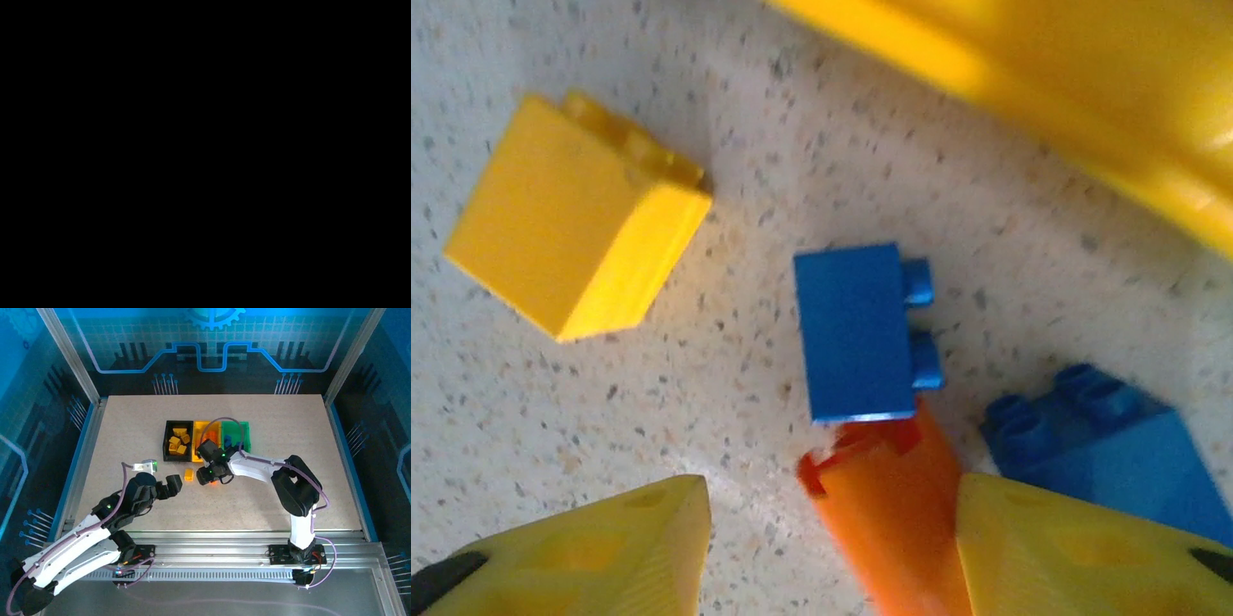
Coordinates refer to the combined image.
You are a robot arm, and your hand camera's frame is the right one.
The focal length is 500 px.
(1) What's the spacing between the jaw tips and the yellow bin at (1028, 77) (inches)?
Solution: 3.1 in
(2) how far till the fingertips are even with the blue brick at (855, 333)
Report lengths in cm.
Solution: 1.1 cm
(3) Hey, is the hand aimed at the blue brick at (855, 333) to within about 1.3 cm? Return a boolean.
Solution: False
